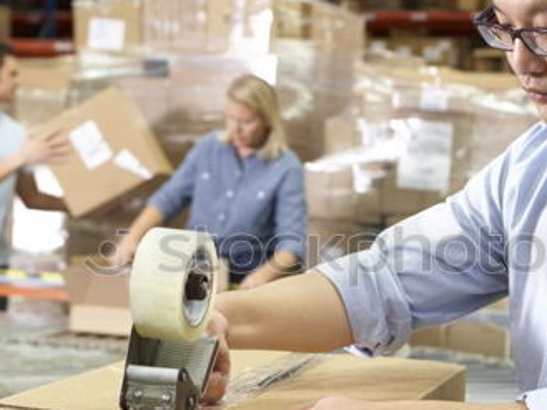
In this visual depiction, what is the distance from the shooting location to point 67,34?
10.8m

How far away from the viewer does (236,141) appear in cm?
393

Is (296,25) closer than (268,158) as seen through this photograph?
No

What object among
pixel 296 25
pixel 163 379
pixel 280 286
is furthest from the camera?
pixel 296 25

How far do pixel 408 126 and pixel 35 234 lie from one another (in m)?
1.91

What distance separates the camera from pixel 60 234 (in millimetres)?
5106

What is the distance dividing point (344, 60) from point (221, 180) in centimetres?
89

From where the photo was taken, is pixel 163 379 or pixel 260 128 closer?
pixel 163 379

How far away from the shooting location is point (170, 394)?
1.11 m

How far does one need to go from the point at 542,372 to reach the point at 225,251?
2376 millimetres

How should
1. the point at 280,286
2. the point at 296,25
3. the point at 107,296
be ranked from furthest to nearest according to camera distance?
the point at 296,25 → the point at 107,296 → the point at 280,286

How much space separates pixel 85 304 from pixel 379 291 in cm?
242

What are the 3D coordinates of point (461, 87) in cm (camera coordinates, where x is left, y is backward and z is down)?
(-64, -399, -40)

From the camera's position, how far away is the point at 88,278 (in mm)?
3787

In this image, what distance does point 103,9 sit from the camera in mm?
5230

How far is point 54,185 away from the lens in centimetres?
480

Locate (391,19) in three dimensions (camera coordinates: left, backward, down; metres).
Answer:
(-0.90, -8.97, -1.41)

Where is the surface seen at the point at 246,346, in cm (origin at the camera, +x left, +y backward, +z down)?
(3, -147, 18)

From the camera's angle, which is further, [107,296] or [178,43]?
[178,43]

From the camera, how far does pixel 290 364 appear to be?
149cm

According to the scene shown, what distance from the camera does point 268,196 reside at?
151 inches

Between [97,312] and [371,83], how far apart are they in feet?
4.07

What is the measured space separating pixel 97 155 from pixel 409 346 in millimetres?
1405
